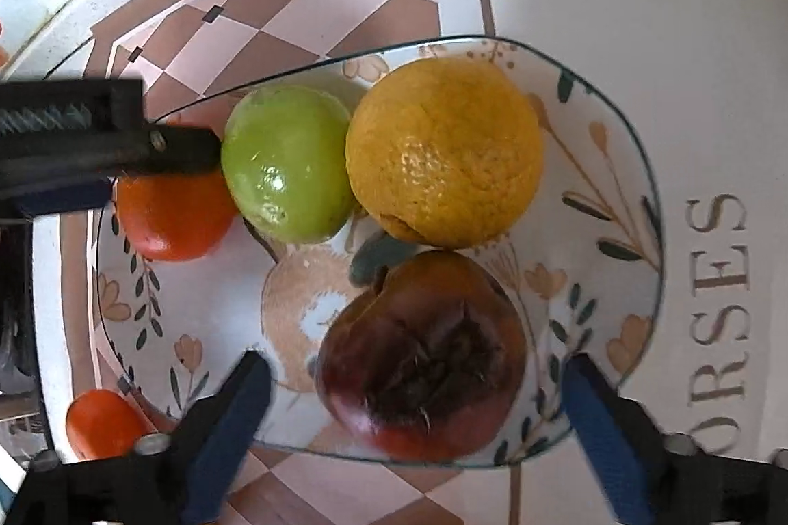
Q: Is the x-value of the dark red persimmon larger than that of the green apple in the image?
A: yes
Q: If my eyes are on the yellow citrus and I'm where the camera is, should I glance right or left to spot the green apple?
A: left
Q: Compared with the yellow citrus, does the dark red persimmon have more room between it and the photo's top edge?
A: yes
